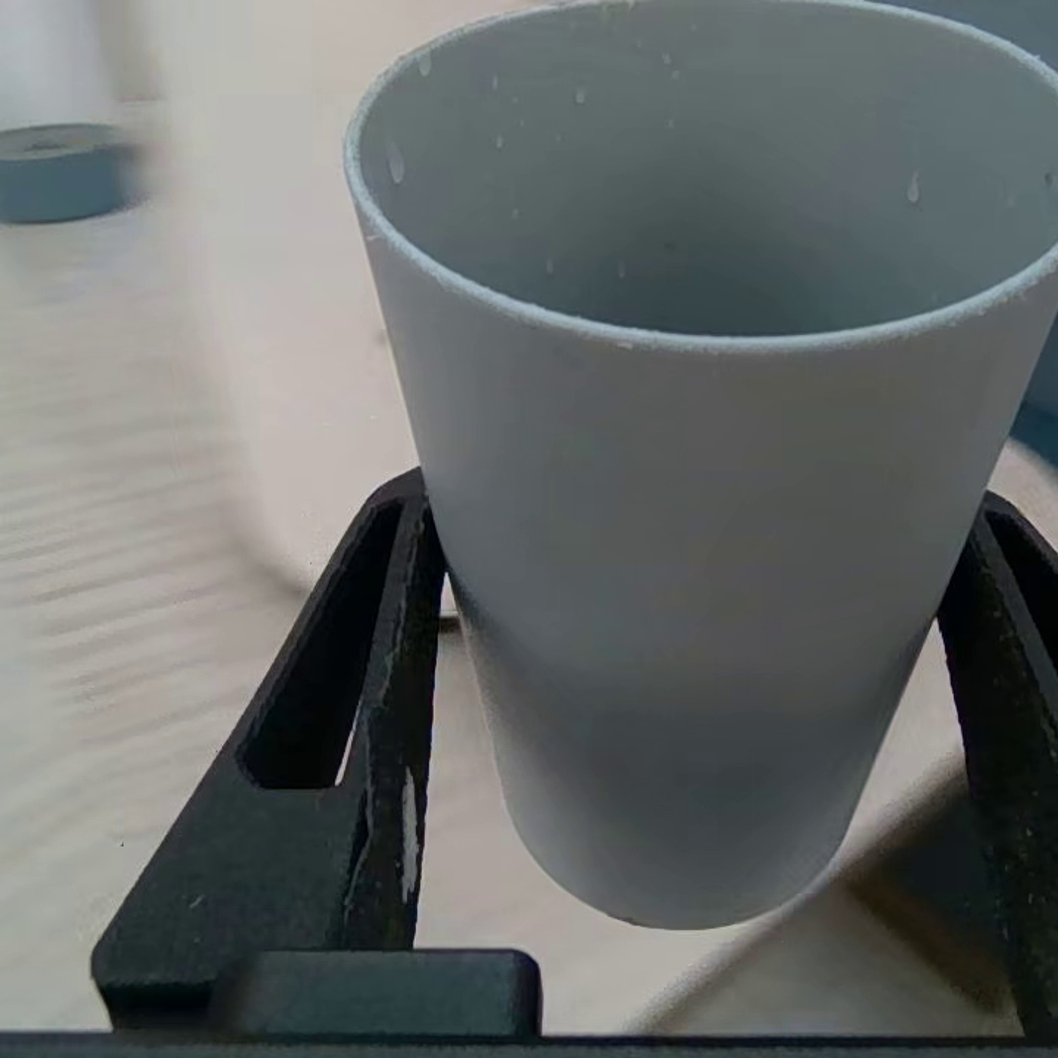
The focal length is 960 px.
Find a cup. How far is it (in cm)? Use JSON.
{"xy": [728, 207], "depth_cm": 13.1}
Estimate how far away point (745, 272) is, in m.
0.14
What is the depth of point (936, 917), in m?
0.98
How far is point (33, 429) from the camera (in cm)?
55.4
